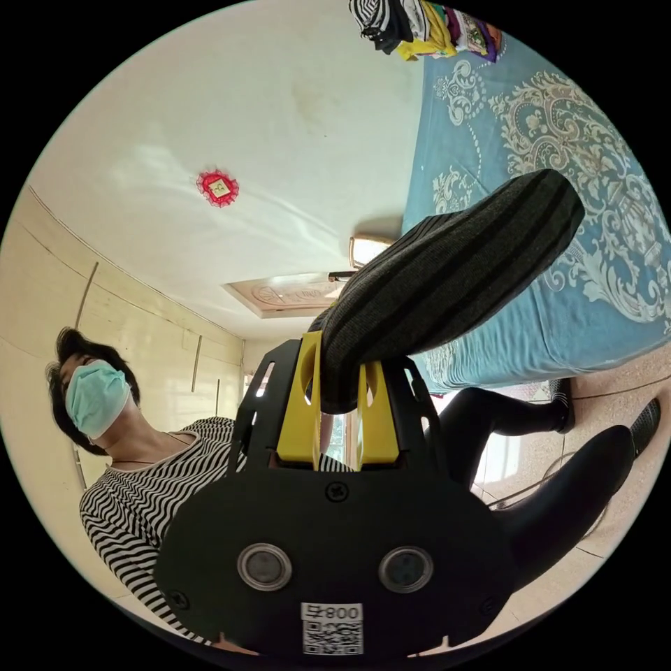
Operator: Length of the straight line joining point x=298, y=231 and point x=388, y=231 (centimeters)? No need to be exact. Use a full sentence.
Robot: The distance from point x=298, y=231 to point x=388, y=231 is 67cm.
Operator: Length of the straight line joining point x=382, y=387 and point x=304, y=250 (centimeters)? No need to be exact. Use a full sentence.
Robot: The distance from point x=382, y=387 to point x=304, y=250 is 167cm.
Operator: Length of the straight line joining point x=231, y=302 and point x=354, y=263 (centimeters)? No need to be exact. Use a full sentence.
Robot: The distance from point x=231, y=302 to point x=354, y=263 is 180cm.
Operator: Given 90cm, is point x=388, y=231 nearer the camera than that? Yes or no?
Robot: no
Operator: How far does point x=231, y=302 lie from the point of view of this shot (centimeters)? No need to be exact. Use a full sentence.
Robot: Looking through the camera, point x=231, y=302 is about 240cm away.
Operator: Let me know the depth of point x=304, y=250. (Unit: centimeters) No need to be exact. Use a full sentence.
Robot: From the lens, point x=304, y=250 is about 153cm away.
